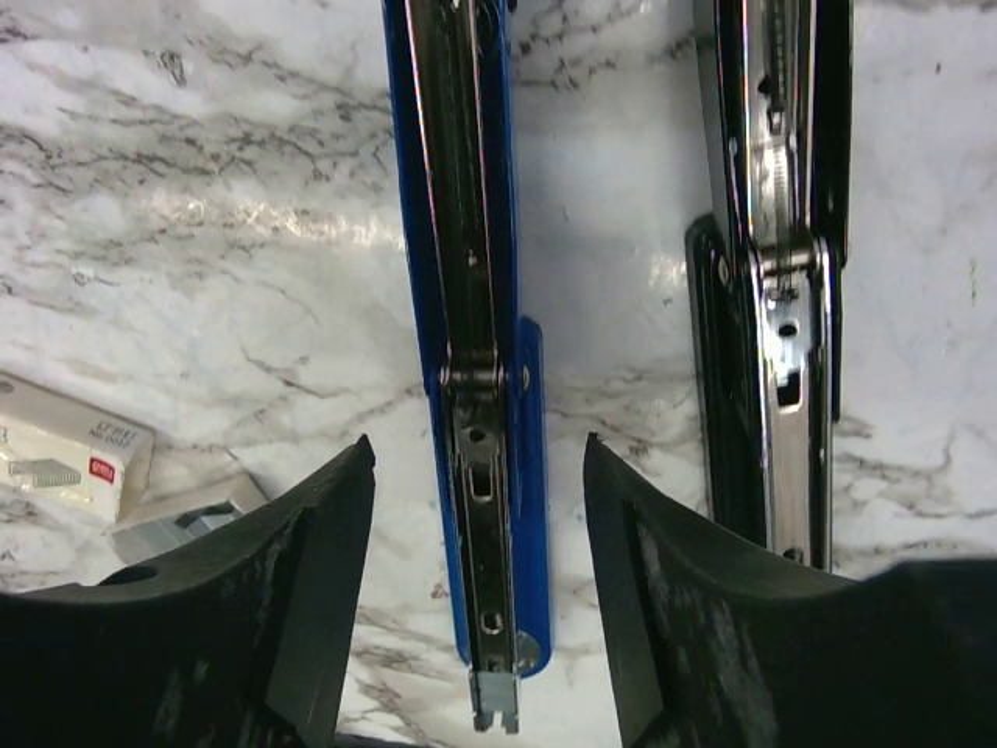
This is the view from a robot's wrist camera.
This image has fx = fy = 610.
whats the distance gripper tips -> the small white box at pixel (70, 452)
13 cm
